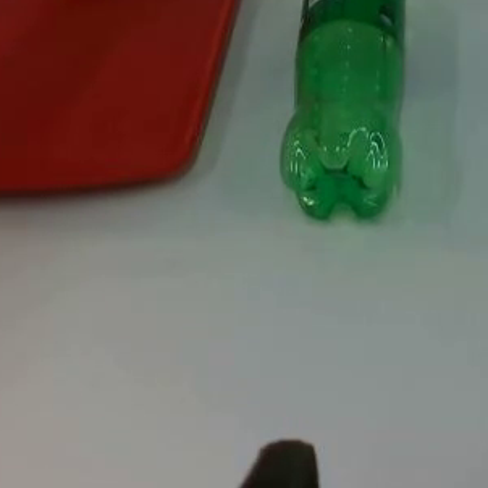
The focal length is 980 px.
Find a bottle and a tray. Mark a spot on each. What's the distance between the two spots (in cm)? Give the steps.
Bottle: at (340, 149), depth ≈ 47.9 cm
Tray: at (63, 88), depth ≈ 58.5 cm
Gap in the image plane ≈ 17.2 cm
Depth gap = 58.5 - 47.9 = 10.6 cm
Total distance = √(gap in the image plane² + depth gap²) = √(17.2² + 10.6²) = 20.2 cm
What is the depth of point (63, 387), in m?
0.456
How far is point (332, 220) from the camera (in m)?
0.511
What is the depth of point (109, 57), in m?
0.602
